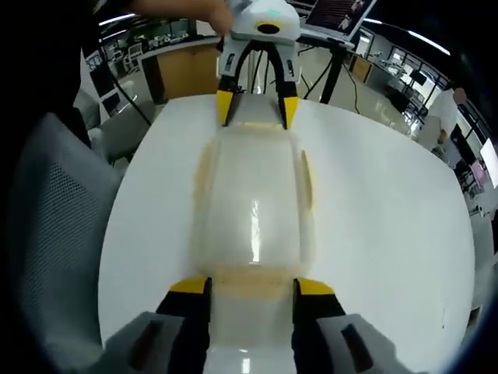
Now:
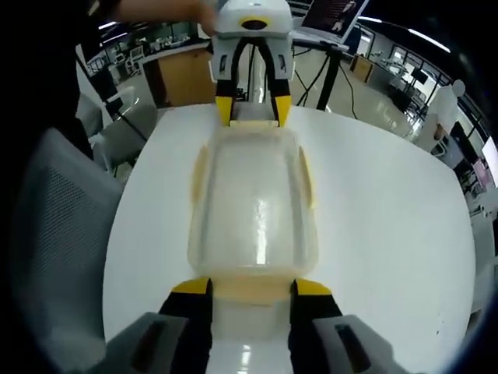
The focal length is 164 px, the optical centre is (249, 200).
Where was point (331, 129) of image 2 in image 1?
[335, 126]
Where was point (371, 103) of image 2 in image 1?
[369, 102]
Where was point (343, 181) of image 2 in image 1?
[350, 178]
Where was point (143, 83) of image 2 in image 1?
[141, 79]
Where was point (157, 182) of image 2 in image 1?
[157, 175]
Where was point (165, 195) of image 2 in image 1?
[166, 188]
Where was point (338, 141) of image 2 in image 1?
[343, 138]
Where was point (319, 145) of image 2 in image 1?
[325, 141]
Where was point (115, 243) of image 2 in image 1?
[111, 240]
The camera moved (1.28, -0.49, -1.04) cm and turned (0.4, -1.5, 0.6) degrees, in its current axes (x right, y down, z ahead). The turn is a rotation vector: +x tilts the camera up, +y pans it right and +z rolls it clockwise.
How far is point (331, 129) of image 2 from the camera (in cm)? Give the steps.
Same point in image 1: (335, 126)
Lens distortion: too large to triangulate
Depth ≈ 25.5 cm
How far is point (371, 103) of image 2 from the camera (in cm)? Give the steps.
Same point in image 1: (369, 102)
Lens distortion: too large to triangulate
Depth ≈ 197.0 cm
